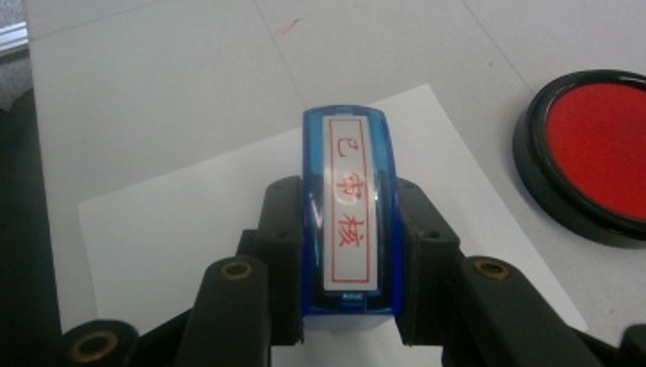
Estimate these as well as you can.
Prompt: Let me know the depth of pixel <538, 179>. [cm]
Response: 14.1

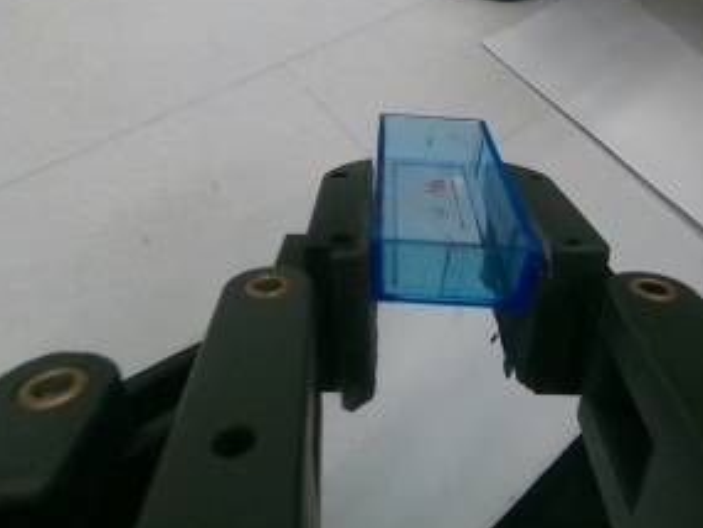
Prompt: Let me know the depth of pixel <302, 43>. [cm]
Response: 25.9

